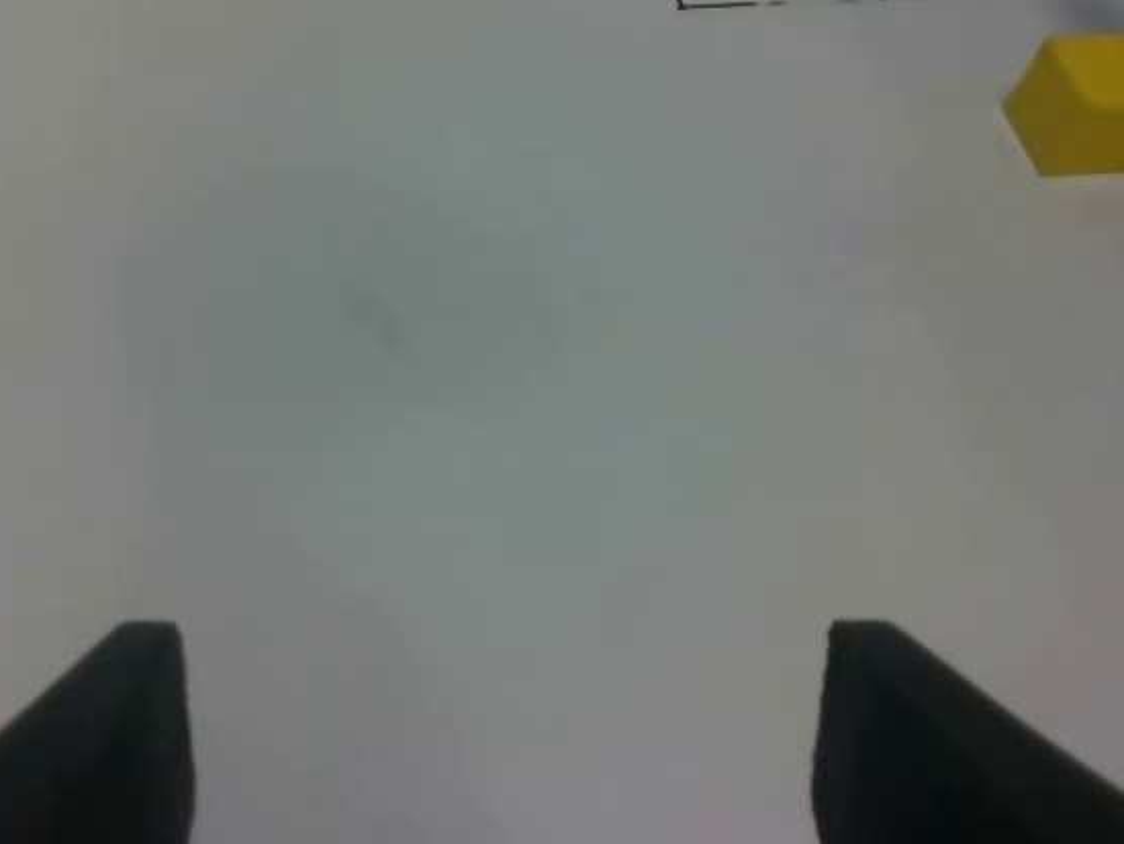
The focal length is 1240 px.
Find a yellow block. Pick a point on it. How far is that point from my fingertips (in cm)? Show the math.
Where the fingertips would meet: pixel (515, 663), depth ≈ 12.4 cm
Yellow block: pixel (1067, 103), depth ≈ 46.7 cm
Ahead = object depth − fingertip depth = 46.7 − 12.4 = 34.3 cm
Right of the fingertips ≈ 21.5 cm
Down from the fingertips ≈ -12.6 cm
Total distance = √(ahead² + right² + down²) = √(34.3² + 21.5² + (-12.6)²) = 42.4 cm
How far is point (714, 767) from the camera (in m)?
0.341
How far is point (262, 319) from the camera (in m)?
0.410
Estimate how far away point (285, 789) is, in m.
0.325
